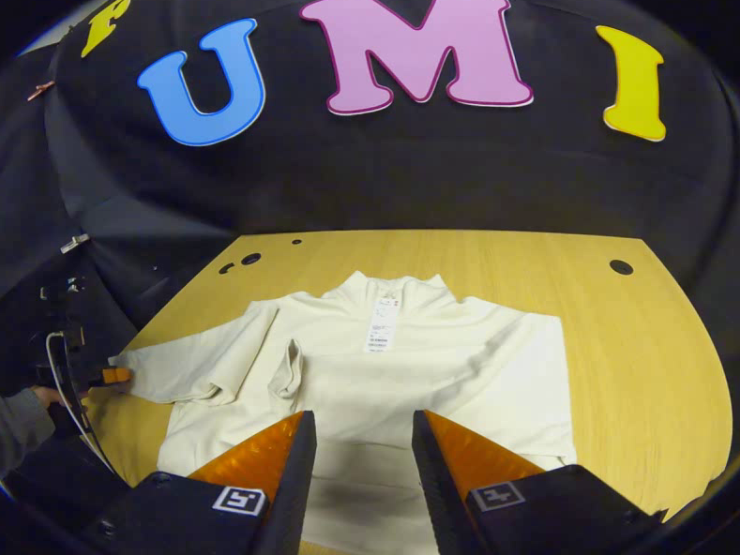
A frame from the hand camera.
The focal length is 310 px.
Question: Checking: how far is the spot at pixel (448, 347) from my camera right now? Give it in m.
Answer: About 0.387 metres

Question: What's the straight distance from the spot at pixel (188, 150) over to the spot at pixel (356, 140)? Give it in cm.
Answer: About 40.0 centimetres

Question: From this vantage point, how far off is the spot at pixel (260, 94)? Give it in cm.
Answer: About 44.3 centimetres

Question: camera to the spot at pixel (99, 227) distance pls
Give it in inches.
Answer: About 24.3 inches

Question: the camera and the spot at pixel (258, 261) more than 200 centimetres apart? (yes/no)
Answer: No

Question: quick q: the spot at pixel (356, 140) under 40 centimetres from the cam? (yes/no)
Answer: No

